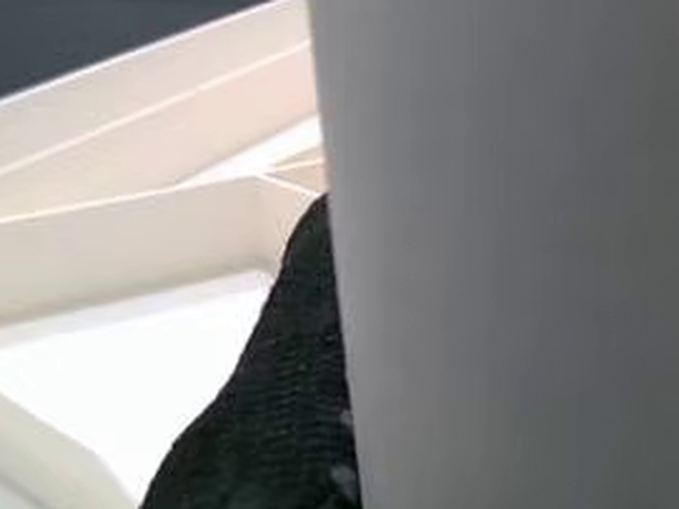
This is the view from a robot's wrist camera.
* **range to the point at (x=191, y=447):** 7 centimeters
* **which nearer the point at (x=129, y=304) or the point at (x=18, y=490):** the point at (x=18, y=490)
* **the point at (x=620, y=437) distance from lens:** 5 centimeters
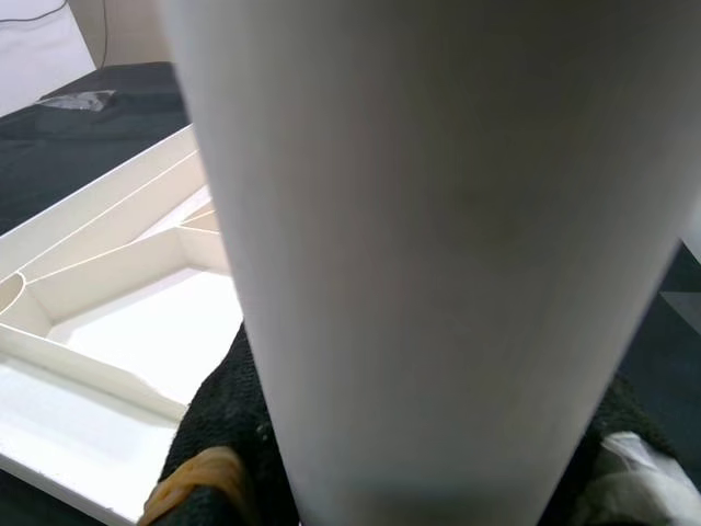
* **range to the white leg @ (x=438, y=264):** 5 centimeters
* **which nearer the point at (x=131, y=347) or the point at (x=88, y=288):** the point at (x=131, y=347)
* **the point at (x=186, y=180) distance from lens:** 38 centimeters
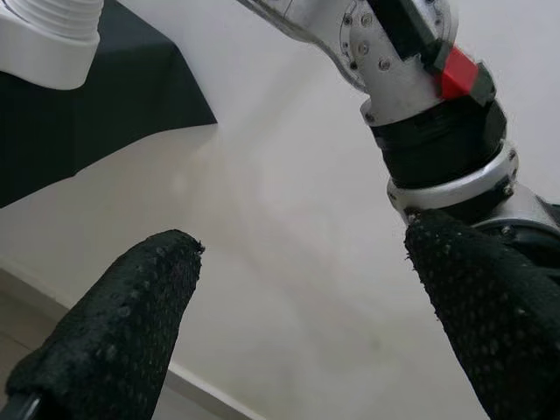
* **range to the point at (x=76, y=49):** 22 centimeters
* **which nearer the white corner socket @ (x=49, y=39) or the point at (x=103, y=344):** the point at (x=103, y=344)
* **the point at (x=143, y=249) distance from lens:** 8 centimeters
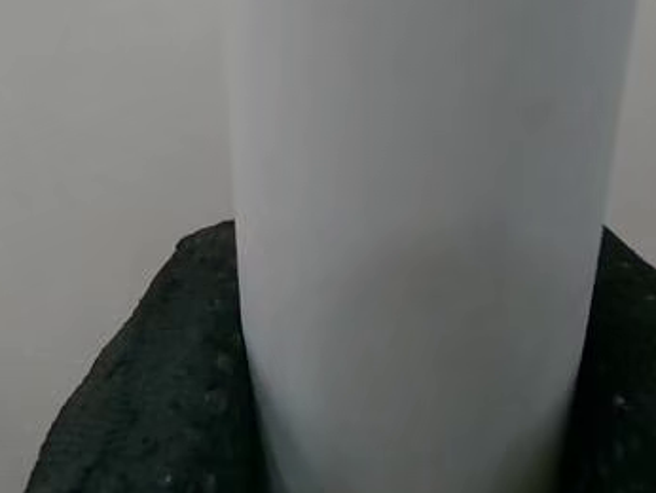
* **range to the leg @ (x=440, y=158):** 5 centimeters
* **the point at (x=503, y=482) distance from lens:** 7 centimeters
